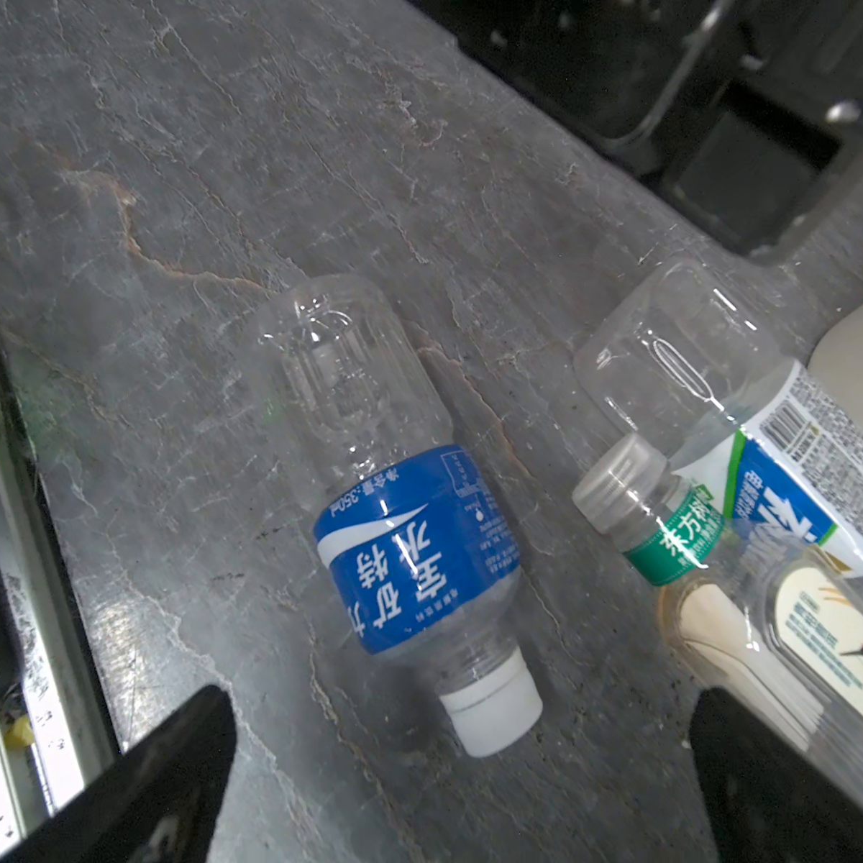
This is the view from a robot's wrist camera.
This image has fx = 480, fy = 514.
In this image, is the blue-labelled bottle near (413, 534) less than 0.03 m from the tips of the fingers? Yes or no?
no
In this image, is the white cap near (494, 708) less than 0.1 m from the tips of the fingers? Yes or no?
yes
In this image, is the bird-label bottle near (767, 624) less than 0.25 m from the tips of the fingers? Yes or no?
yes
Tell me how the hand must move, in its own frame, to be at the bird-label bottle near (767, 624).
0.109 m right, 0.048 m down, 0.061 m forward
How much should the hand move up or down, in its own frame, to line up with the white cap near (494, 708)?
0.055 m down
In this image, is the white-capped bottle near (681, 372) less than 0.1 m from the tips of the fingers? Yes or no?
no
